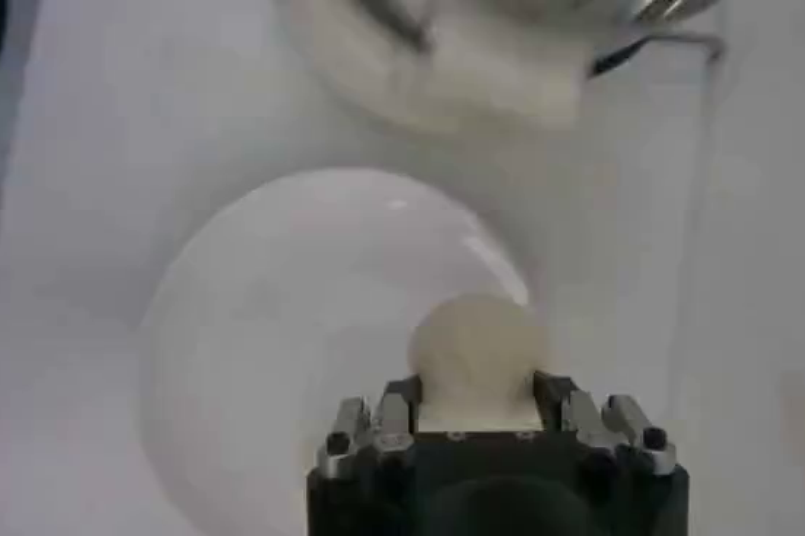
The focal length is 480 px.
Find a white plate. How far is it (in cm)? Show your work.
Position in the image: (266, 335)
Opposite edges: (160, 478), (435, 189)
Apparent span = sqrt((435 - 160)**2 + (478 - 189)**2) = 399 px
Real span ~ 29.2 cm
Distance from the camera = focal length * real span / apparent span = 480 * 29.2 / 399 = 35.1 cm
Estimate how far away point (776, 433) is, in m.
0.544
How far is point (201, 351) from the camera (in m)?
0.344
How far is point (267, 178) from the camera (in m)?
0.368
